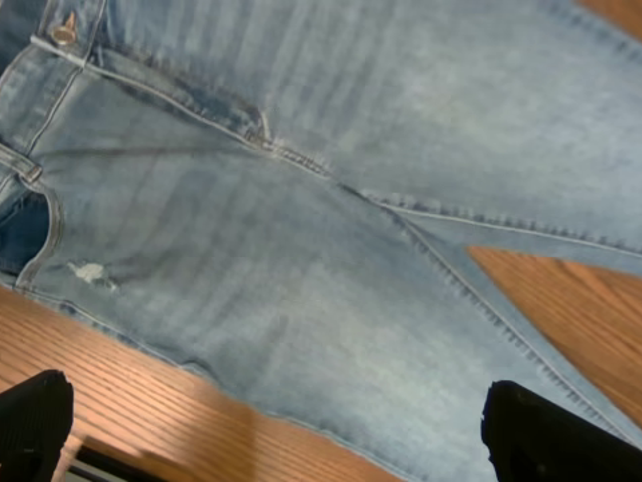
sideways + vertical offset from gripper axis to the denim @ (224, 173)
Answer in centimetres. Go 4.7 centimetres left and 3.5 centimetres down.
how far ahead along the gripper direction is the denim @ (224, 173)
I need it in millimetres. Approx. 276 millimetres.
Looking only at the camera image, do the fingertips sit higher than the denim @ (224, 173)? No.
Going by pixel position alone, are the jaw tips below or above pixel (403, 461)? The jaw tips appear above pixel (403, 461) in the photo.
